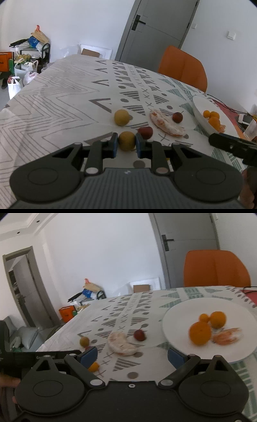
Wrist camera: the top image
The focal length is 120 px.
(1) Which is at a greater distance from the camera, the tablecloth at x=64, y=99 or the small round yellow-green fruit at x=126, y=141?
Solution: The tablecloth.
(2) how far between the dark red fruit at x=146, y=132 and the tablecloth at x=64, y=99
[inches]
Solution: 6.2 in.
(3) Depth to the dark red fruit at x=146, y=132, please. [inches]
Solution: 7.2 in.
(4) I'd like to know which is nearer the camera: the point at x=220, y=89 or the point at x=100, y=144.
Solution: The point at x=100, y=144.
(5) The point at x=156, y=55 and the small round yellow-green fruit at x=126, y=141: distance? [inches]
Solution: 68.8 in.
(6) Can you tell me which is farther away, the point at x=155, y=135 or the point at x=204, y=66?
Solution: The point at x=204, y=66.
(7) Is the point at x=156, y=55 further away from the camera than the point at x=213, y=82? Reply YES or NO.
Solution: YES.
(8) How far off is the point at x=163, y=42 from the point at x=204, y=66? [inches]
Solution: 28.1 in.
